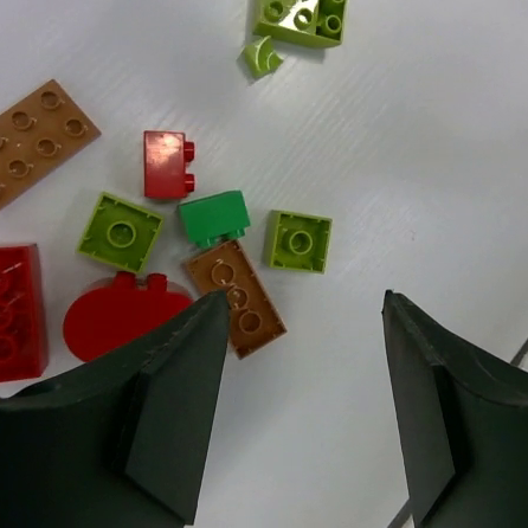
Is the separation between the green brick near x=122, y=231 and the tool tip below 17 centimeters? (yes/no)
Yes.

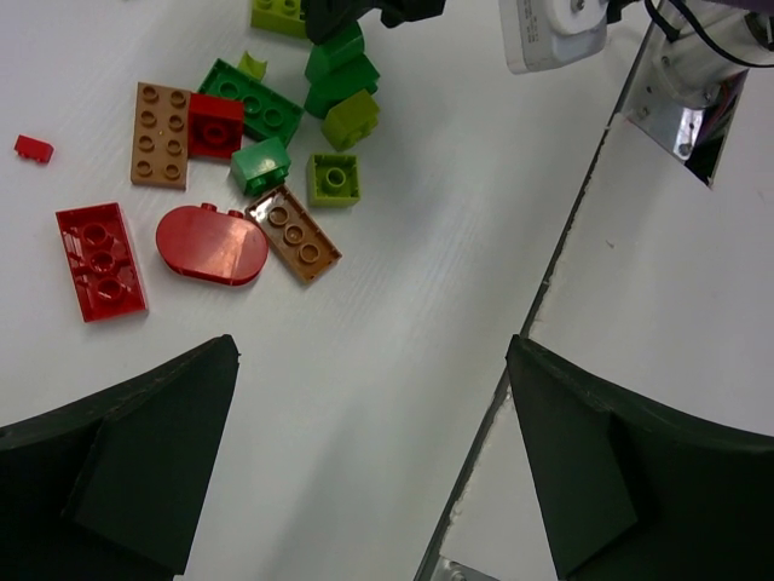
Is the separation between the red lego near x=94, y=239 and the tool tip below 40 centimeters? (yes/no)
Yes.

